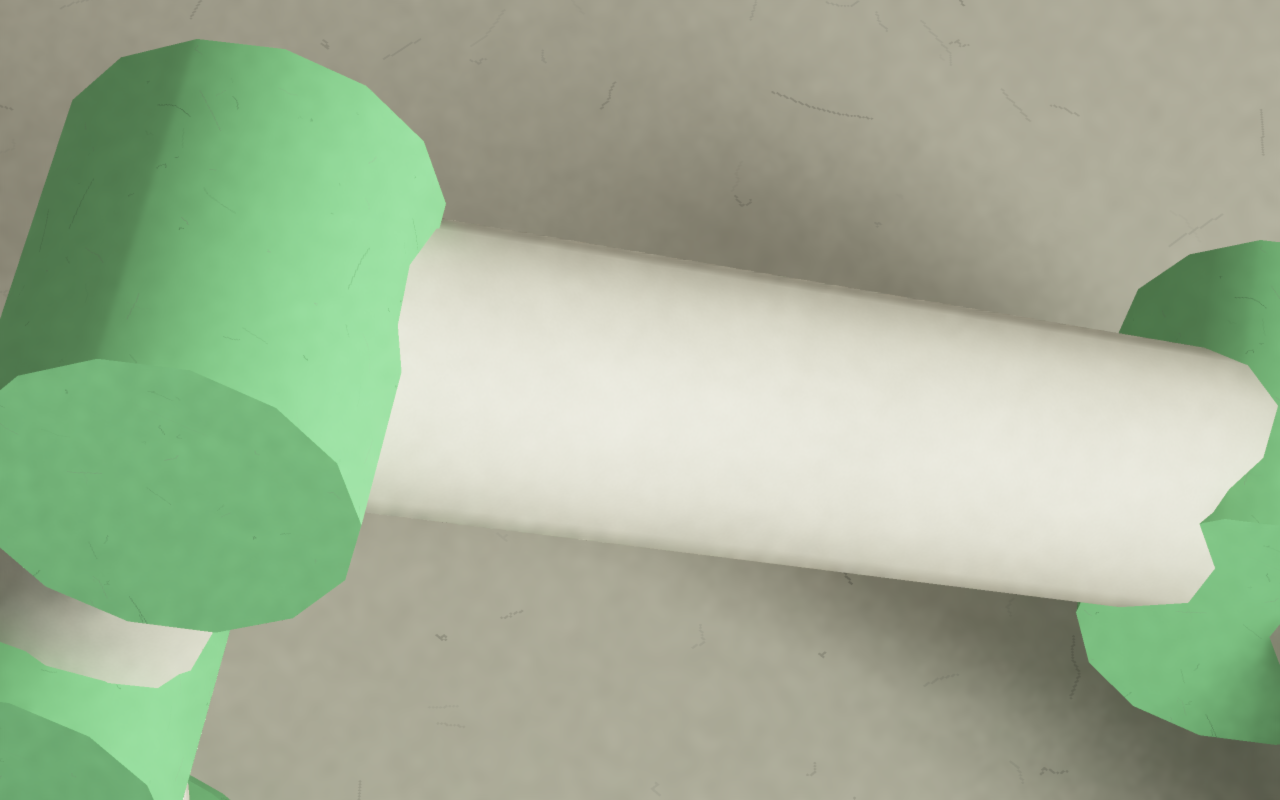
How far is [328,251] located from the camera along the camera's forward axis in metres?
1.24

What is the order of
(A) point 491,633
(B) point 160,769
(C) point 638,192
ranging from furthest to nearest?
(C) point 638,192 > (A) point 491,633 > (B) point 160,769

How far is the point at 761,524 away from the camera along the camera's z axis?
134.6 centimetres

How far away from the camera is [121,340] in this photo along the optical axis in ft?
3.95

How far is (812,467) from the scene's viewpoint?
1.34m

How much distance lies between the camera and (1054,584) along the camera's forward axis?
1420 millimetres

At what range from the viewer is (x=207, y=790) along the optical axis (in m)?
1.49

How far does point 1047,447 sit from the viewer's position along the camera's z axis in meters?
1.39

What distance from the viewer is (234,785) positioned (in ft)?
5.02

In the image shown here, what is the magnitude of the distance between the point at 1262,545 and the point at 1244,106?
12.14 inches

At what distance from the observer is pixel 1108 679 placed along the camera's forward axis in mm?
1481

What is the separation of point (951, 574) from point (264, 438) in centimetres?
25.1

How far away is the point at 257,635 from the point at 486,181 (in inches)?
7.48

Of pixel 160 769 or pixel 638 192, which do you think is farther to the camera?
pixel 638 192

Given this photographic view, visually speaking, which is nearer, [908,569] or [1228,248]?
[908,569]

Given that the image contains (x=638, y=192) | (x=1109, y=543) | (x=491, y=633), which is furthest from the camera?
(x=638, y=192)

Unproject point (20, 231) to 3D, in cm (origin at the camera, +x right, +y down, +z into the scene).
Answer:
(-18.9, -5.1, 166.9)

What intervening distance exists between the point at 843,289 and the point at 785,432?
2.48 inches

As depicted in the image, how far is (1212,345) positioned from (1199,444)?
5.4cm

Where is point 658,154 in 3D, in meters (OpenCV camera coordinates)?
(0.006, -0.076, 1.692)

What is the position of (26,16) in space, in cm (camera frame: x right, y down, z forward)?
(-19.4, -12.1, 173.1)

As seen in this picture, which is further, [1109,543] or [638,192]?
[638,192]

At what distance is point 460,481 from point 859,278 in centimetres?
39.2
